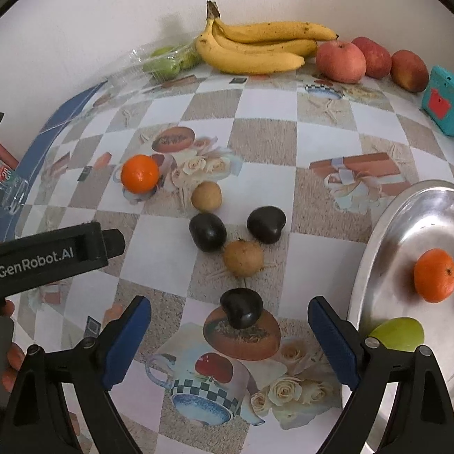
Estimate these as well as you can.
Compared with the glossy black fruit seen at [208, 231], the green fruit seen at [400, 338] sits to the right in the photo.
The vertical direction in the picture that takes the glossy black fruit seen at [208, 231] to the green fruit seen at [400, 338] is down.
